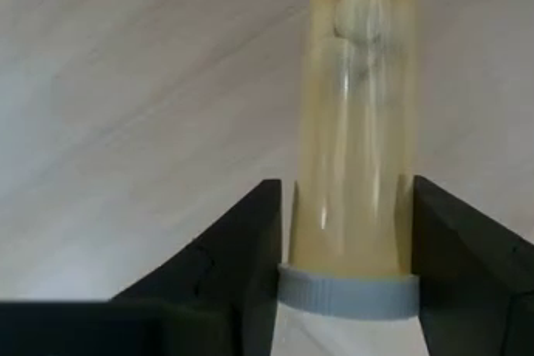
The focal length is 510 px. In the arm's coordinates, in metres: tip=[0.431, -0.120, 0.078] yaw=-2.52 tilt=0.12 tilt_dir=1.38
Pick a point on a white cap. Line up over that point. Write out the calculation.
White cap: pixel (350, 291)
Where the gripper would land: (341, 197)
Gap right in the image ≈ 0.001 m
Gap up in the image ≈ 0.002 m
Image right, in the arm's axes = (cos(yaw), sin(yaw)) = (cos(-2.52), sin(-2.52)) = (-0.813, -0.582)
Image up, in the arm's axes = (-sin(yaw), cos(yaw)) = (0.582, -0.813)
Move = gap right × image right + gap up × image up = 0.001 × (-0.813, -0.582) + 0.002 × (0.582, -0.813) = (0.000, -0.002) m
New position = tip + move = (0.431, -0.120) + (0.000, -0.002) = (0.431, -0.122) m
Length of the move = √(0.000² + (-0.002)²) = 0.002 m
Lined up to begin with (within 0.02 m)? 0.002 < 0.02, so yes
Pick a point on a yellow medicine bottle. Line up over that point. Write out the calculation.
Yellow medicine bottle: pixel (358, 143)
Where the gripper would land: (341, 197)
Gap right in the image ≈ 0.002 m
Gap up in the image ≈ 0.020 m
Image right, in the arm's axes = (cos(yaw), sin(yaw)) = (cos(-2.52), sin(-2.52)) = (-0.813, -0.582)
Image up, in the arm's axes = (-sin(yaw), cos(yaw)) = (0.582, -0.813)
Move = gap right × image right + gap up × image up = 0.002 × (-0.813, -0.582) + 0.020 × (0.582, -0.813) = (0.010, -0.017) m
New position = tip + move = (0.431, -0.120) + (0.010, -0.017) = (0.441, -0.137) m
Length of the move = √(0.010² + (-0.017)²) = 0.01972 m
Lined up to begin with (within 0.02 m)? 0.01972 < 0.02, so yes
